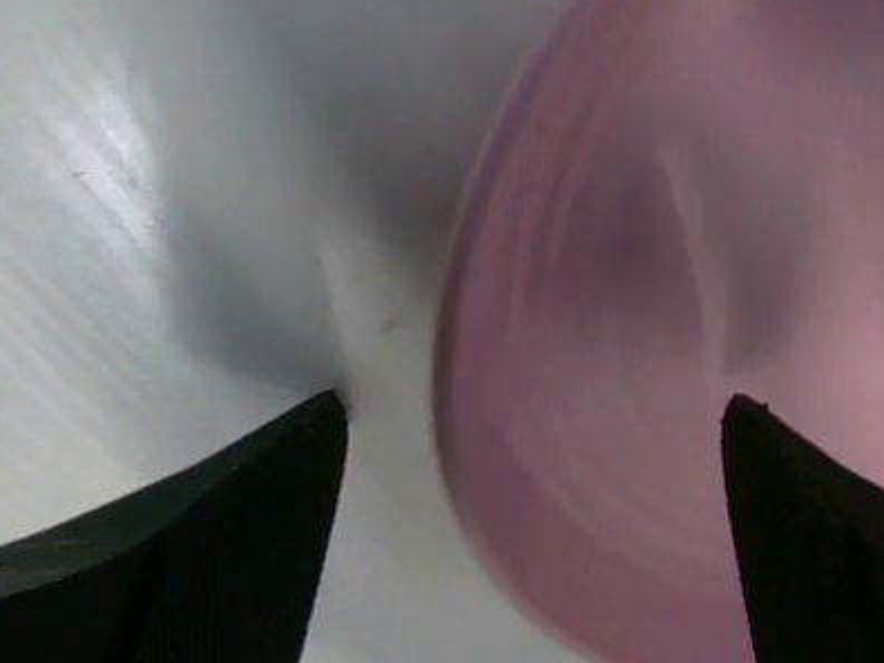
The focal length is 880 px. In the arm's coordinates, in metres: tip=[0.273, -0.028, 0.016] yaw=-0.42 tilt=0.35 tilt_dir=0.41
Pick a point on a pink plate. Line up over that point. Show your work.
Pink plate: at (880, 148)
Spot straight below the gripper: (530, 411)
Gap right in the picture ≈ 0.057 m
Gap up in the picture ≈ 0.041 m
Picture right, in the arm's axes = (cos(yaw), sin(yaw)) = (cos(-0.42), sin(-0.42)) = (0.913, -0.408)
Picture up, in the arm's axes = (-sin(yaw), cos(yaw)) = (0.408, 0.913)
Move = gap right * picture right + gap up * picture up = 0.057 * (0.913, -0.408) + 0.041 * (0.408, 0.913) = (0.069, 0.014) m
New position = tip + move = (0.273, -0.028) + (0.069, 0.014) = (0.342, -0.014) m
Length of the move = sqrt(0.069^2 + 0.014^2) = 0.070 m
Lined up already (within 0.02 m)? 0.070 >= 0.02, so no
